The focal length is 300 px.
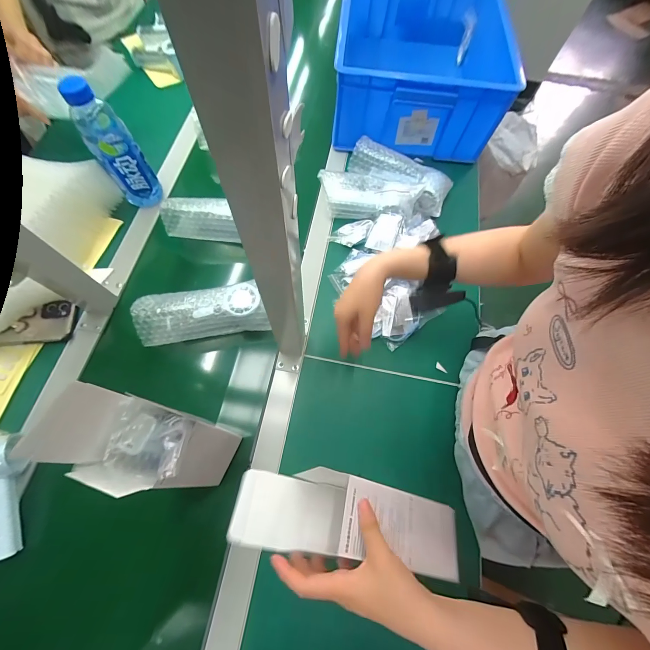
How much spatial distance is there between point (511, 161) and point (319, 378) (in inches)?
31.55

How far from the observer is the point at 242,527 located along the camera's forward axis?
31.6 cm

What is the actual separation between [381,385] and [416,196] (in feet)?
1.15

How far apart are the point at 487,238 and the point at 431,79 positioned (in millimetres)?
369

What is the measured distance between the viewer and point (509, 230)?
38.1 centimetres

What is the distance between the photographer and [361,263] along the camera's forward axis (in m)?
0.55

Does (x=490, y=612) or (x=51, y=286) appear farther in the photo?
(x=51, y=286)

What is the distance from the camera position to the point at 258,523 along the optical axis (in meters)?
0.33

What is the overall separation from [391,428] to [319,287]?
0.883 feet

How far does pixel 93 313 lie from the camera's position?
510mm

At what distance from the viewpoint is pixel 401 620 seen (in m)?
0.26

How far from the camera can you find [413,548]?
1.070ft

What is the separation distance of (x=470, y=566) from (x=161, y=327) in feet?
1.75

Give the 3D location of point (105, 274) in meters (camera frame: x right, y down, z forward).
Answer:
(-0.398, -0.092, 0.548)

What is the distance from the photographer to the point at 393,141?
0.69 meters

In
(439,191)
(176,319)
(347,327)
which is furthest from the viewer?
(439,191)

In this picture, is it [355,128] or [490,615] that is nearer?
[490,615]

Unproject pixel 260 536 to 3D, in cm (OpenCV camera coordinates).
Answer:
(-6.8, 22.4, 32.1)

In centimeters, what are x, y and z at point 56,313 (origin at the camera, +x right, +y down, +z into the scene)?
(-45.3, -1.8, 50.9)

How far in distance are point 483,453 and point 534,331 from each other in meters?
0.17

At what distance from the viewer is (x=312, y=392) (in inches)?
20.33

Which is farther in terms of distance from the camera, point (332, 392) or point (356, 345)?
point (332, 392)

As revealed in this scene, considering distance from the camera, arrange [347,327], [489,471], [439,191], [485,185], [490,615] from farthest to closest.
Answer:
[485,185] > [439,191] > [347,327] > [489,471] > [490,615]
